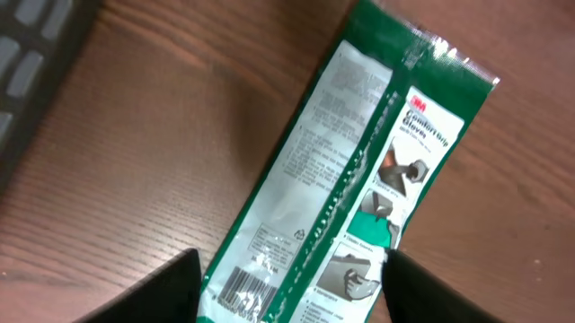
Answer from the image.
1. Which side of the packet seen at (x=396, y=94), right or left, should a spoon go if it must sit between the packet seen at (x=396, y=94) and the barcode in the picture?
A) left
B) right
A)
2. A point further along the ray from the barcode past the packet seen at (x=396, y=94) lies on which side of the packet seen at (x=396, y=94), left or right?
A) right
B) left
A)
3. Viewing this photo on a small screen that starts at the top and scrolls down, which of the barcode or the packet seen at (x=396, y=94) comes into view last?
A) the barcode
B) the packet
A)
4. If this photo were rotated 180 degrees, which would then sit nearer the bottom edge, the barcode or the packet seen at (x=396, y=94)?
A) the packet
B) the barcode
A)
